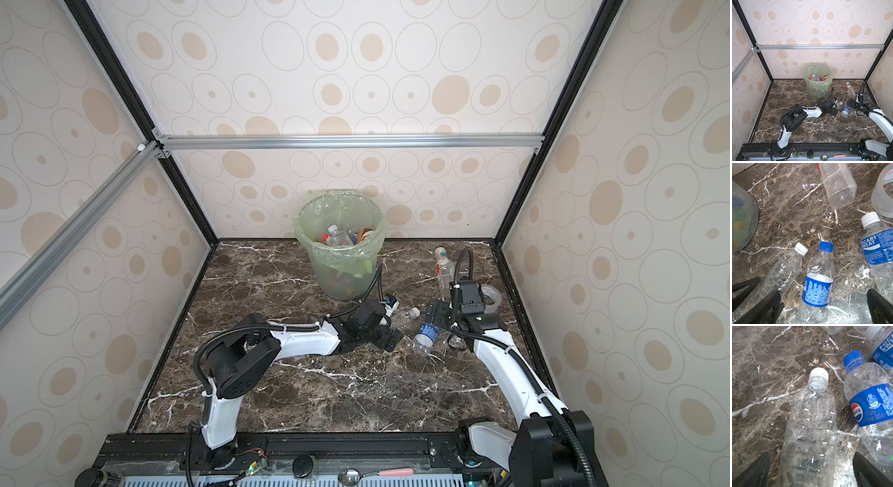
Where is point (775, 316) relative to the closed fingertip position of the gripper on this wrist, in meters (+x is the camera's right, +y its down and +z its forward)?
(-0.047, 0.018, 0.001)

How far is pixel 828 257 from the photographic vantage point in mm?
179

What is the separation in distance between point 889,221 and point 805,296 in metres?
0.23

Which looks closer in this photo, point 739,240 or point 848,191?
point 848,191

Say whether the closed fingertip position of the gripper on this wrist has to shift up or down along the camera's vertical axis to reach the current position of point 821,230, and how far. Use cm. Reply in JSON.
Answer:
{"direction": "up", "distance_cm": 8.3}

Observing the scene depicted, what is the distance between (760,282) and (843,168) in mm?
343

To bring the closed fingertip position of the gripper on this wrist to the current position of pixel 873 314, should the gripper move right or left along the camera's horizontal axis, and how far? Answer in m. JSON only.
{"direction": "right", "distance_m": 0.046}

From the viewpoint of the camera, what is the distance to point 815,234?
24.3cm

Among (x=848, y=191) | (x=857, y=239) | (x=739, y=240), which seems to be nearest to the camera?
(x=848, y=191)

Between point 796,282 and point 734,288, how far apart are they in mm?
122

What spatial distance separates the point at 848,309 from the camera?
19.0 centimetres

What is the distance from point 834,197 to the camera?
0.605 feet

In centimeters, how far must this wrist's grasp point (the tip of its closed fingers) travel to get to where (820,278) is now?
7.3

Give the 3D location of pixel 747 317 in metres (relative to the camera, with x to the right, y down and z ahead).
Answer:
(-0.043, 0.047, 0.068)

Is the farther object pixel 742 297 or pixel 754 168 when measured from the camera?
pixel 754 168

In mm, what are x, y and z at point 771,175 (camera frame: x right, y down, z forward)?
(-139, -222, 332)

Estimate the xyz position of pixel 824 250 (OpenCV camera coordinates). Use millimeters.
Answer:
(25, 14, 184)

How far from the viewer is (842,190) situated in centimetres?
17.4

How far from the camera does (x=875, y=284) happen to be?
0.18 meters

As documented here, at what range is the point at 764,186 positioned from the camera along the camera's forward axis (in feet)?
1.10

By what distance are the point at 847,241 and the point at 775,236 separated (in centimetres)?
21.0

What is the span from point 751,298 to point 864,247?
330 millimetres

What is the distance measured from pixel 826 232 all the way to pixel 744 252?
0.896ft

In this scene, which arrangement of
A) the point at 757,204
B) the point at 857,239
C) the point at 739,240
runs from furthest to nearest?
1. the point at 757,204
2. the point at 739,240
3. the point at 857,239

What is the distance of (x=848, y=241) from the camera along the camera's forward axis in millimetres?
209

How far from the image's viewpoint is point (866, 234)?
0.16m
